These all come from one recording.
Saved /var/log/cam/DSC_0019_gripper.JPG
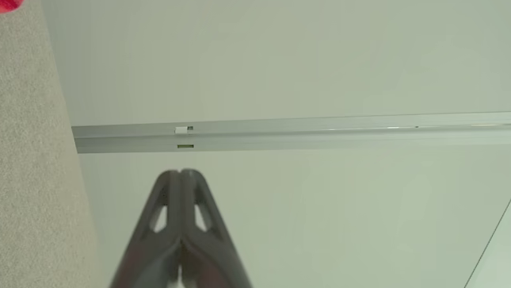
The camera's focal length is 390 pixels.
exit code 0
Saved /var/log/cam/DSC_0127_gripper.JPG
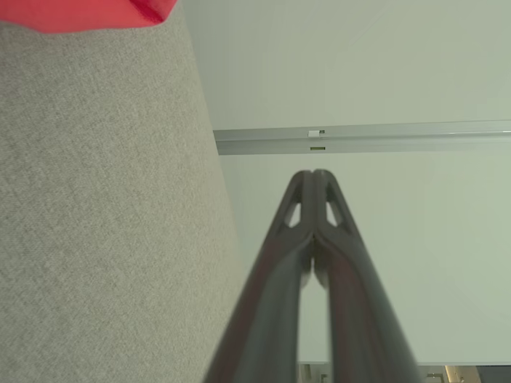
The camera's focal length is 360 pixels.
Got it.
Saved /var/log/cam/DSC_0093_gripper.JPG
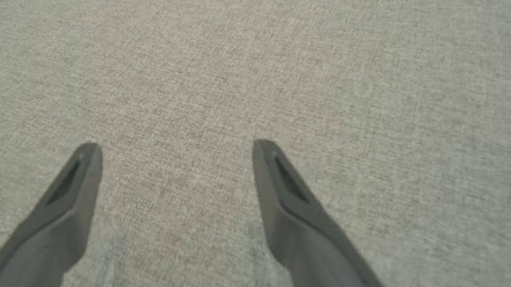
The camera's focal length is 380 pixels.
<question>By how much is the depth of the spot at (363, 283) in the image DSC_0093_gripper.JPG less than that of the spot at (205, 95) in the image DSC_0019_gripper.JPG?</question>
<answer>0.659 meters</answer>
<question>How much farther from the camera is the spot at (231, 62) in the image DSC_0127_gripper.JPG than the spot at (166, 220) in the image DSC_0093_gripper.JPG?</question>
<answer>0.565 meters</answer>
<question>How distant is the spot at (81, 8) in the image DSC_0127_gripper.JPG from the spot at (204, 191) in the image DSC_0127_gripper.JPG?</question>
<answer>0.286 meters</answer>
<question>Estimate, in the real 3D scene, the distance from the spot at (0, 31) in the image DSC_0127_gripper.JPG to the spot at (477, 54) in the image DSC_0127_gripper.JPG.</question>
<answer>0.698 meters</answer>
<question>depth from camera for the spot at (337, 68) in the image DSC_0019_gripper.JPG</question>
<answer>0.735 meters</answer>
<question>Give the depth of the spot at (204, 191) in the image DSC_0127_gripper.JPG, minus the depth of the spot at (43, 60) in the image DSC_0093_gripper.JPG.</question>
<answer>0.218 meters</answer>
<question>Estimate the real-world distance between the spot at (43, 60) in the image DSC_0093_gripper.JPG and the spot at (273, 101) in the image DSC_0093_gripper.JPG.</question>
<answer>0.122 meters</answer>
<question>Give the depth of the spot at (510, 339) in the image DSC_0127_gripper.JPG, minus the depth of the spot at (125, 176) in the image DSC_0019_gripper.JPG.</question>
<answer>0.248 meters</answer>
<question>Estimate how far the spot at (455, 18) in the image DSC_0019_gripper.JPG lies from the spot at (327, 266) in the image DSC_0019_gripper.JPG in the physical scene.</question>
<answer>0.596 meters</answer>
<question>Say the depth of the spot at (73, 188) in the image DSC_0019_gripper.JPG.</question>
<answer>0.394 meters</answer>
